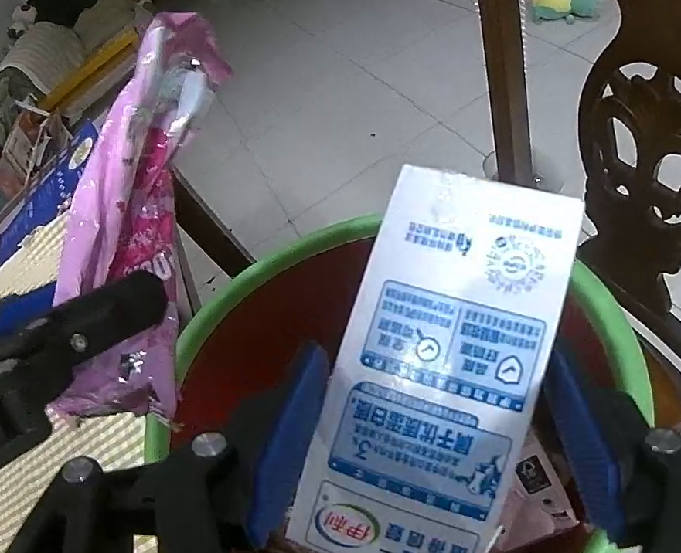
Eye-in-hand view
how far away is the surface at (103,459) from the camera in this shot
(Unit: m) 0.32 m
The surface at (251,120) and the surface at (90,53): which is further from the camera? the surface at (90,53)
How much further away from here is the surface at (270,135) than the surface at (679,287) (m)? 0.95 m
